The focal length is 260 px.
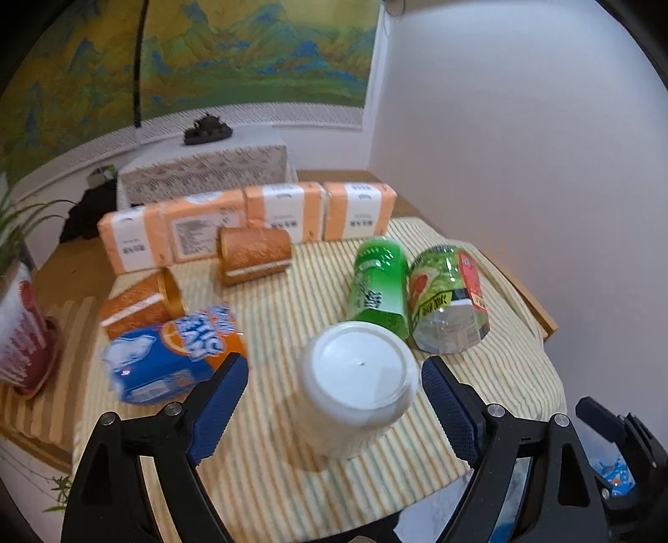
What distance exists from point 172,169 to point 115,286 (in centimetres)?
73.7

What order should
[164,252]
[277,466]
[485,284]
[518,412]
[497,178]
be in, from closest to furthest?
[277,466] → [518,412] → [164,252] → [485,284] → [497,178]

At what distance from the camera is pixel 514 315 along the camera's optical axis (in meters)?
0.33

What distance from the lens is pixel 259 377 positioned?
220 millimetres

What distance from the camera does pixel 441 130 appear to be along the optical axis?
1.02 metres

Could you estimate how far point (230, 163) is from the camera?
0.85 metres

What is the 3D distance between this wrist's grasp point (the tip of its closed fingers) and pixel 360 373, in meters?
0.02

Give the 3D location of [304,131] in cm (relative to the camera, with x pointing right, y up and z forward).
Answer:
(-20.2, 101.1, 148.2)

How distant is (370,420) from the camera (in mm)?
117

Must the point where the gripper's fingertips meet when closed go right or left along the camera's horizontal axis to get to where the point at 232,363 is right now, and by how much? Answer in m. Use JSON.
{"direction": "left", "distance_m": 0.045}

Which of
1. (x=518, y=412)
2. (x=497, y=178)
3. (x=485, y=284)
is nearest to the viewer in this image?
(x=518, y=412)

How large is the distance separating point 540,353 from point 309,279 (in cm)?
34.1

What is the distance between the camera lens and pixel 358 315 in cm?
23.6

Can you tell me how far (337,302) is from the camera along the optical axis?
30.8 centimetres

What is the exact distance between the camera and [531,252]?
728mm

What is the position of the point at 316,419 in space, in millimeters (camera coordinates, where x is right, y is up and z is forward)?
(-11, -76, 130)

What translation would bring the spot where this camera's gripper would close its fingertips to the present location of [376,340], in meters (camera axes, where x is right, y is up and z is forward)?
(0.025, 0.001, 0.019)

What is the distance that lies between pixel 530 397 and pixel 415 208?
4.263 ft

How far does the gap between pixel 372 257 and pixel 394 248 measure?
0.03 m

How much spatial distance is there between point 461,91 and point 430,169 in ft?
1.53

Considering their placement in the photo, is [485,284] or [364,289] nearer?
[364,289]

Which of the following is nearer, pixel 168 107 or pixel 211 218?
pixel 211 218

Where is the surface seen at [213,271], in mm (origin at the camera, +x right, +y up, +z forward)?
(-165, 18, 321)

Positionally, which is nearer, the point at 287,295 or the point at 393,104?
the point at 287,295

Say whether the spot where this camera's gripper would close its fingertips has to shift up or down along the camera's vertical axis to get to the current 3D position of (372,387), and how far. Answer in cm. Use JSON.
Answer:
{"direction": "down", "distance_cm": 2.0}

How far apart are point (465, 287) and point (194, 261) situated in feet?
1.15

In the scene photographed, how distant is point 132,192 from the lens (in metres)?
0.75
